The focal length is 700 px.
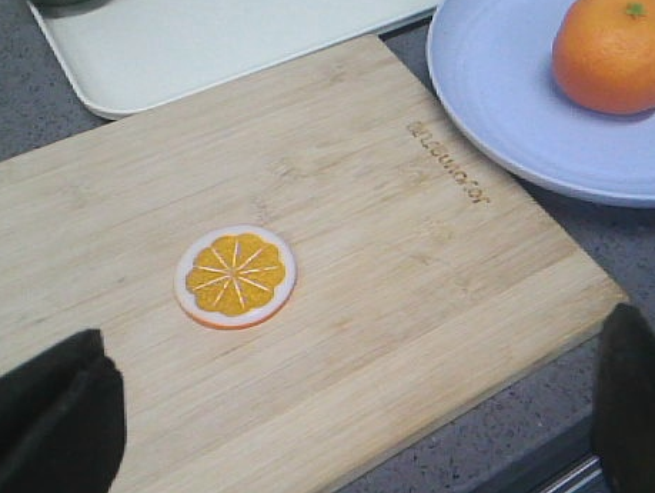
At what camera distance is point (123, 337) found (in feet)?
1.053

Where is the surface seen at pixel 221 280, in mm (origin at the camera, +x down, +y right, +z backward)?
(16, -49, -333)

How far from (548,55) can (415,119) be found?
0.112 meters

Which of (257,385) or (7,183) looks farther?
(7,183)

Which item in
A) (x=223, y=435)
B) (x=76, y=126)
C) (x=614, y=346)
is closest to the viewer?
(x=614, y=346)

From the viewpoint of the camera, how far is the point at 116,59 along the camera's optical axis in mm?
458

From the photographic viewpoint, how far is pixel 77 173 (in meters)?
0.381

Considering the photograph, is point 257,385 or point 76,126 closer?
point 257,385

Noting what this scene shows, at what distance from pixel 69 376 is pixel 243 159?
302 millimetres

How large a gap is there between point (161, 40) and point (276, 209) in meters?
0.176

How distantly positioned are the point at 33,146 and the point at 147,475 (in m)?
0.218

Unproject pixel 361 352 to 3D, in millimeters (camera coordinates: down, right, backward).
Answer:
(47, 15, -313)

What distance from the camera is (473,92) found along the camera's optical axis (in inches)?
16.17

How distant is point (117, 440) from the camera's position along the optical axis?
0.103m

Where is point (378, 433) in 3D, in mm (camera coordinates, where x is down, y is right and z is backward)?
(78, 21, -291)

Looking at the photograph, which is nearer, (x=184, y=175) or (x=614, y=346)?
(x=614, y=346)

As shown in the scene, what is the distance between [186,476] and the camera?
28.3 centimetres

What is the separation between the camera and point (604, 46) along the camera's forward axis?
37.4cm

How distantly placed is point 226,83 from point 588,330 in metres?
0.249

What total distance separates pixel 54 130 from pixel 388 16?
227 mm

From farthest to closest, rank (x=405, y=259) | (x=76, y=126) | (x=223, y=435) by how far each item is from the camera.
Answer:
(x=76, y=126) → (x=405, y=259) → (x=223, y=435)

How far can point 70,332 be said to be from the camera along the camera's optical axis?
0.322 metres

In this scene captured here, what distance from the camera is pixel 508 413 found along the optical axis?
1.002 feet
